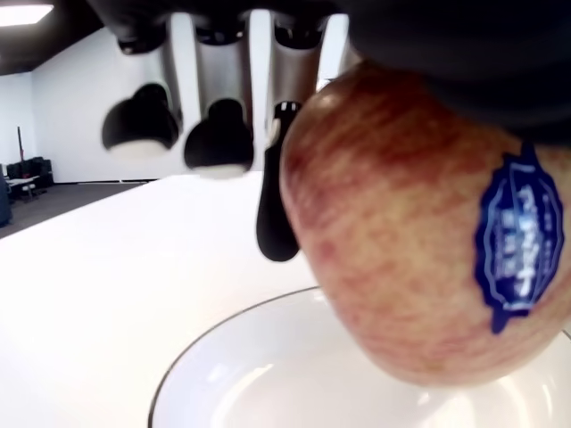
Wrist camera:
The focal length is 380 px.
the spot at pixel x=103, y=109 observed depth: 371.6 cm
